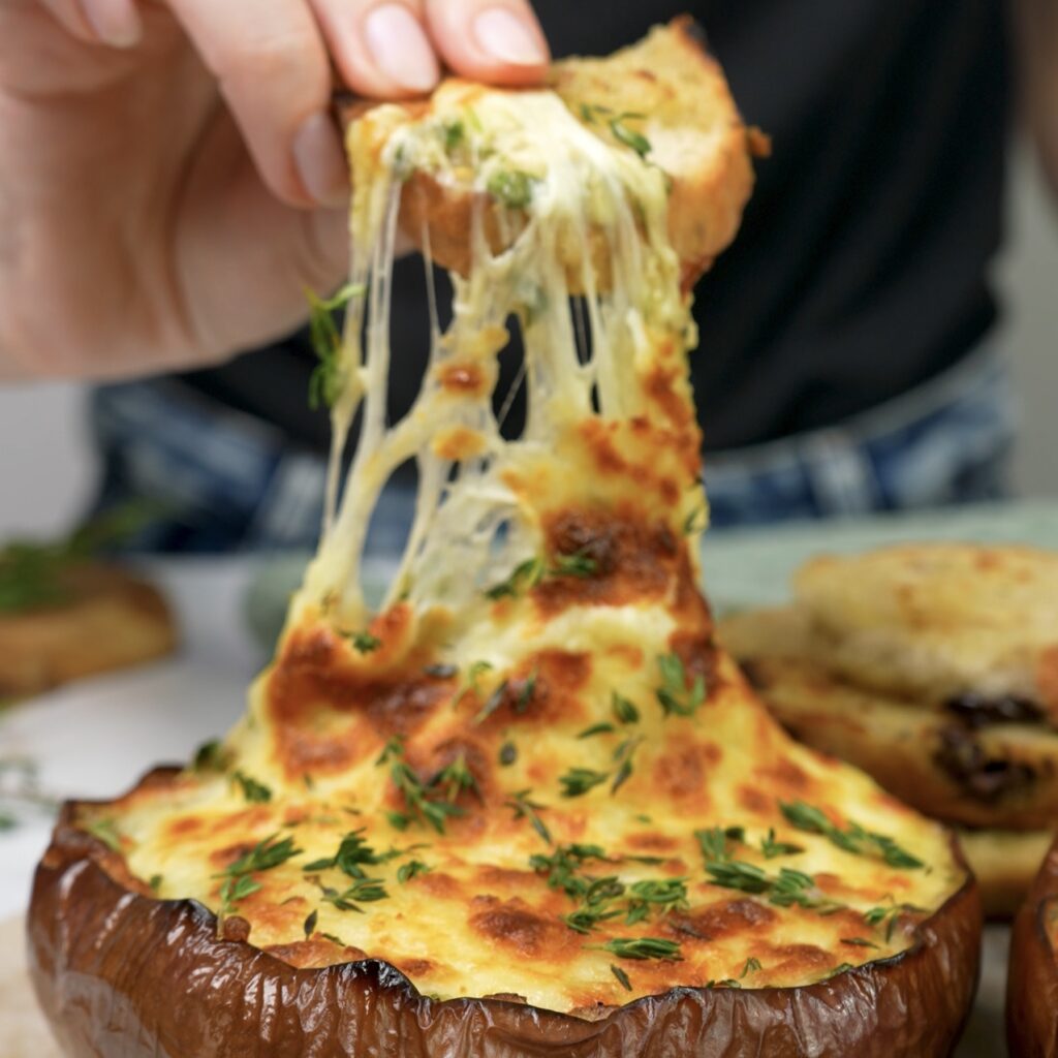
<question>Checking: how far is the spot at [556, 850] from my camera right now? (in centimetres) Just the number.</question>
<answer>38.9</answer>
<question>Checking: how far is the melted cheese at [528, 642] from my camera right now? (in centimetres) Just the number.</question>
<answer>41.0</answer>
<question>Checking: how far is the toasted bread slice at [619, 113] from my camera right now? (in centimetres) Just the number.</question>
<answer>42.4</answer>
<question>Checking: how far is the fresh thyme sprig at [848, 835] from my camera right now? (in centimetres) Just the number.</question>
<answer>40.3</answer>
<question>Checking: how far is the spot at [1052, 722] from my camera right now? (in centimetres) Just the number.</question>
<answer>43.8</answer>
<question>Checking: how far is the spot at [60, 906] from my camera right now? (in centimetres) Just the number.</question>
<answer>38.3</answer>
